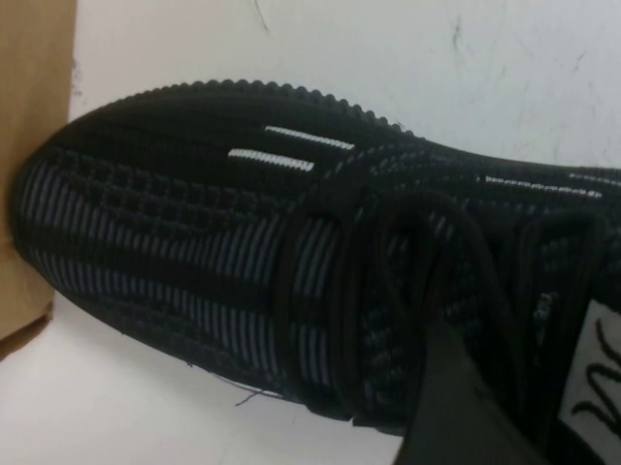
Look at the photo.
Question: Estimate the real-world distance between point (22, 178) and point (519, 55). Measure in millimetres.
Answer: 167

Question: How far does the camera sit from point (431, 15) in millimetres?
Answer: 199

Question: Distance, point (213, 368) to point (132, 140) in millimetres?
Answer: 74

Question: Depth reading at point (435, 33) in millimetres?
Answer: 200

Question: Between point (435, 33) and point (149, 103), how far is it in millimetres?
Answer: 98

